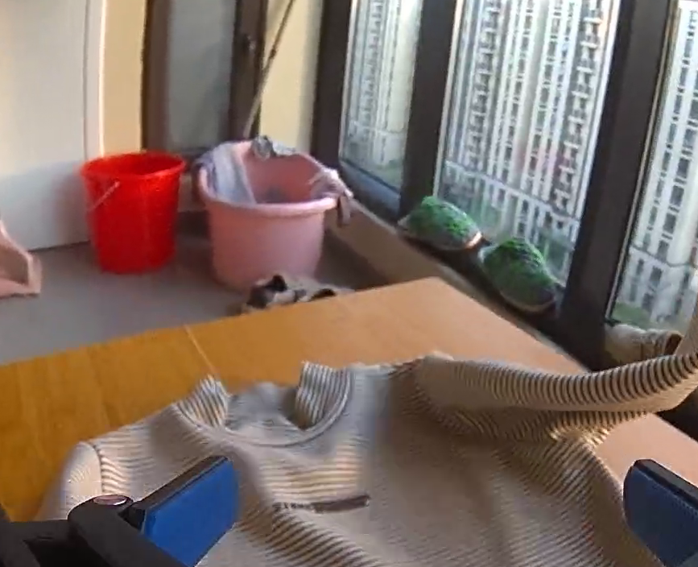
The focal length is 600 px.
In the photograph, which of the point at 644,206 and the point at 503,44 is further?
the point at 503,44

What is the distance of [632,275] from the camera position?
1075mm

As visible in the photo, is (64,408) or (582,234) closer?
(64,408)

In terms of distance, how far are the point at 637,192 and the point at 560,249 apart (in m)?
0.245

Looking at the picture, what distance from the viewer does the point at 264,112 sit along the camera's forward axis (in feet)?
6.846

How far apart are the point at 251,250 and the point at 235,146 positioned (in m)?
0.440

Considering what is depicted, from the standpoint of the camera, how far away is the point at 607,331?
1.059 metres

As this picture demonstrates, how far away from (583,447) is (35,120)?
193.3 cm

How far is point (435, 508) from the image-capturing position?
303 mm

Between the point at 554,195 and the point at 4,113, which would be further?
the point at 4,113

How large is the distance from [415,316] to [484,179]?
100.6 centimetres

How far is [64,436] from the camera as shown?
1.149ft

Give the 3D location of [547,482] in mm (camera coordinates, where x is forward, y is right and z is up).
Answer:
(308, 108, -110)

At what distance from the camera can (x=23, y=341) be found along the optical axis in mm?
1394

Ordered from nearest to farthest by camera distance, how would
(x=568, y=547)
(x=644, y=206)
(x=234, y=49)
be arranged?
(x=568, y=547) < (x=644, y=206) < (x=234, y=49)

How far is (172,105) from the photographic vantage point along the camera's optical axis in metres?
1.974

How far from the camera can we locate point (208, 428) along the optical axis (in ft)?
1.091

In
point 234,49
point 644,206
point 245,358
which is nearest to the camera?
point 245,358

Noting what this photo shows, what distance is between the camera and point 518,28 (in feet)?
4.157

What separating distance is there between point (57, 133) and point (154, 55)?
0.411 m

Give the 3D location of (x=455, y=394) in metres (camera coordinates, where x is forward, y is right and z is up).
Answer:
(0.354, 0.063, -0.066)

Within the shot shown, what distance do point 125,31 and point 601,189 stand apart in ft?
5.130

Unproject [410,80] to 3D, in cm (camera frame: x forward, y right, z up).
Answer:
(172.3, 17.1, 60.6)
